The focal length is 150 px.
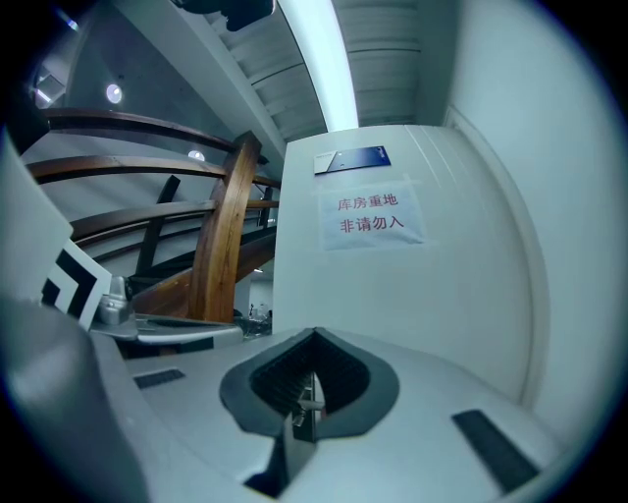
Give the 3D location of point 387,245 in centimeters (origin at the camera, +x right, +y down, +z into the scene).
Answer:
(19.5, -2.2, 37.8)

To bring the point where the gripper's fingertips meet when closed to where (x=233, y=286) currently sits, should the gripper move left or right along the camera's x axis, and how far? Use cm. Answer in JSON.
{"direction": "left", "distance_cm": 36.9}

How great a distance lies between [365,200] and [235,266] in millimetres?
616

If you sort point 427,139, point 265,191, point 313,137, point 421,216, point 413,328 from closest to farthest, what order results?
point 413,328 < point 421,216 < point 427,139 < point 313,137 < point 265,191

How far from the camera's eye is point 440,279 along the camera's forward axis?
0.315 meters

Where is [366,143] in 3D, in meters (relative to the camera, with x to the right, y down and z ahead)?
(0.205, -0.438, 0.497)

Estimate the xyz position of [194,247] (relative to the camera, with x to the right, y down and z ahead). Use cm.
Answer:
(-159.9, -8.3, 165.0)

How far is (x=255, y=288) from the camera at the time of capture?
3232 mm

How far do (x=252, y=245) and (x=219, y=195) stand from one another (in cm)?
43.8

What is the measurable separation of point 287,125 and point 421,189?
1.144 meters

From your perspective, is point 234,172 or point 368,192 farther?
point 234,172

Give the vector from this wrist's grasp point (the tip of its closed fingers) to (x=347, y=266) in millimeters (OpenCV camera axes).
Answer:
(94, -17, 285)

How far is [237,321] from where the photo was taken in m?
1.104

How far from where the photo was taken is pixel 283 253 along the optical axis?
45.4 cm

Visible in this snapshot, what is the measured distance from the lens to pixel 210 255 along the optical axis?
1.750 ft

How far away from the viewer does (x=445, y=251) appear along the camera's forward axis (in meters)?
0.328

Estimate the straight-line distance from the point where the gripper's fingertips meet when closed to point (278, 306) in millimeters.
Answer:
338

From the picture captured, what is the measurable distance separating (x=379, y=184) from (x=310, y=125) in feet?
3.265

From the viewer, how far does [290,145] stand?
608 millimetres

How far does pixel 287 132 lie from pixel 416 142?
3.363 feet

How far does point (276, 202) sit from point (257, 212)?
229.6 centimetres

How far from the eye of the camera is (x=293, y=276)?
425 millimetres

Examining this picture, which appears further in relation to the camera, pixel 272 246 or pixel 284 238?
pixel 272 246

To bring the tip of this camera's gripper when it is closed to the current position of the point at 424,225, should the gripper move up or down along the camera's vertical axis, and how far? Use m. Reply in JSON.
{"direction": "up", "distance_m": 0.132}

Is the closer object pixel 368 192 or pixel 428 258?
pixel 428 258

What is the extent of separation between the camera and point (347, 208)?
43.9 centimetres

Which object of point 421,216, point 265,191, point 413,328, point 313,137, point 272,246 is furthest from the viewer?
point 265,191
